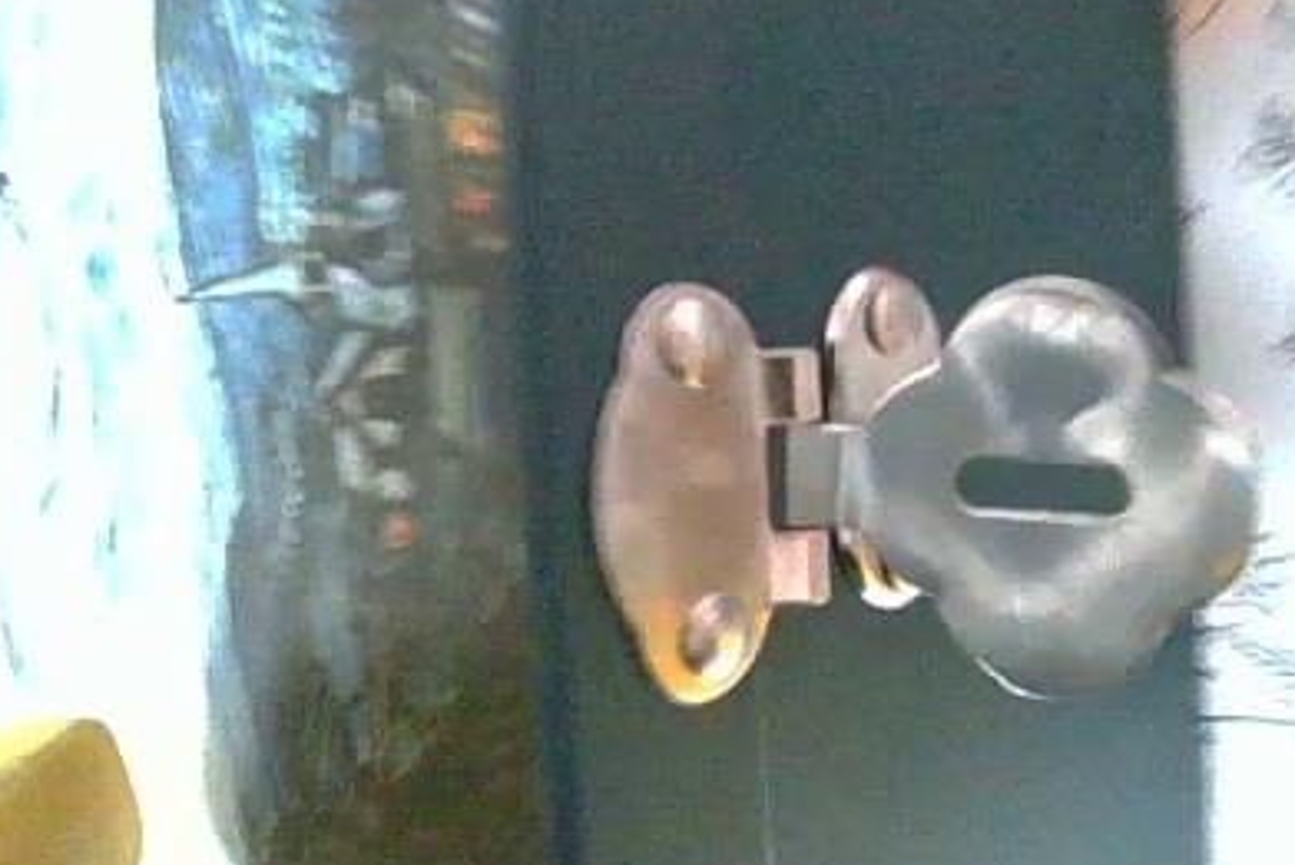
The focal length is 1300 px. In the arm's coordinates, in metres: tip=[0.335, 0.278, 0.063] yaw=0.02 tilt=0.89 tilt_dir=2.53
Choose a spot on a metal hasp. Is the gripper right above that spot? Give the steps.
Metal hasp: pixel (723, 468)
Spot straight below the gripper: (781, 770)
Gap right in the image ≈ 0.003 m
Gap up in the image ≈ 0.023 m
Image right, in the arm's axes = (cos(yaw), sin(yaw)) = (cos(0.02), sin(0.02)) = (1.000, 0.020)
Image up, in the arm's axes = (-sin(yaw), cos(yaw)) = (-0.020, 1.000)
Move = gap right × image right + gap up × image up = 0.003 × (1.000, 0.020) + 0.023 × (-0.020, 1.000) = (0.003, 0.023) m
New position = tip + move = (0.335, 0.278) + (0.003, 0.023) = (0.338, 0.301) m
Distance to move = √(0.003² + 0.023²) = 0.023 m
Lined up (within 0.02 m)? 0.023 ≥ 0.02, so no
